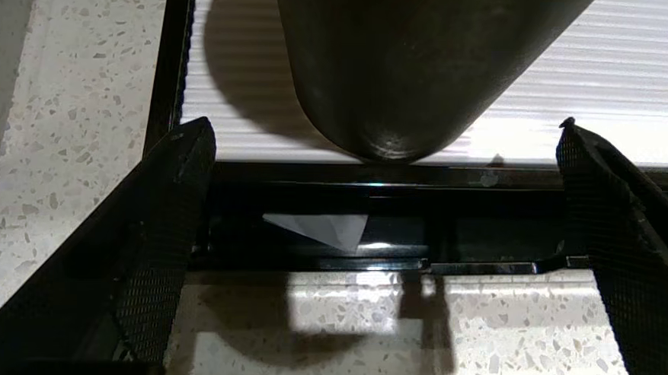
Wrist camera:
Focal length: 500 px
1. Distance of point [228, 114] from the lens?
Approximately 15.4 cm.
2. Judging by depth only, is point [607, 17] nearer to the viewer than point [13, 189]?
Yes.
3. What's the depth to point [615, 183]?
Approximately 9.6 cm.
4. does point [214, 247] sit closer to the lens than point [134, 28] does
Yes.
5. Along the viewing direction, how far away is point [13, 38]?
Approximately 22.5 cm.
